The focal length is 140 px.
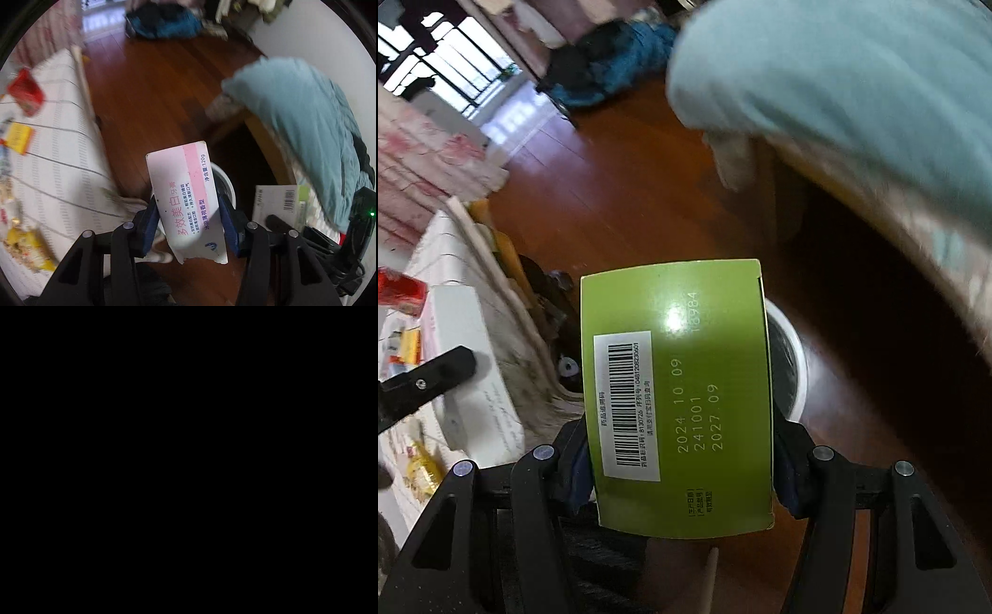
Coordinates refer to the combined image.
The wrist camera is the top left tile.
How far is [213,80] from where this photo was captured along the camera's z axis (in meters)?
0.905

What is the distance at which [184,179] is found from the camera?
106 mm

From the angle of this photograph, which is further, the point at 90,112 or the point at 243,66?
the point at 243,66

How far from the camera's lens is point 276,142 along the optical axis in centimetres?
32.4

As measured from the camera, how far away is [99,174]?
18.8 centimetres

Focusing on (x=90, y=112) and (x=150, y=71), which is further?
(x=150, y=71)

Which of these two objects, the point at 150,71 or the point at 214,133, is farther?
the point at 150,71

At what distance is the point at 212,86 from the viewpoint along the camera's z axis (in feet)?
2.911

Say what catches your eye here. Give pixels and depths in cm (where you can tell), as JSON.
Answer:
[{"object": "wooden floor", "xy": [152, 94], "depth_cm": 74.1}, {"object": "red pack", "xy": [25, 94]}, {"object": "toothpaste box", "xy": [186, 195], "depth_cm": 10.6}]

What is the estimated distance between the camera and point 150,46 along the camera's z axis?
84.2cm

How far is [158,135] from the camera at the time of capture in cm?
69.1

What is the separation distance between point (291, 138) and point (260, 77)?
168 millimetres

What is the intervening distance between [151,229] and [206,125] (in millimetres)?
753

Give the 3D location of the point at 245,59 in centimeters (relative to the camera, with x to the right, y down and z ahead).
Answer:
(59.5, -106.1, 116.7)

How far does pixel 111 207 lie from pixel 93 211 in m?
0.031

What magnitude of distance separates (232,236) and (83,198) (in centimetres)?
20.7

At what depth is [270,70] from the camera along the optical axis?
274 millimetres

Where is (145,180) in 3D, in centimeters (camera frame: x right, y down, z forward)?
(-19.2, 9.2, 62.4)
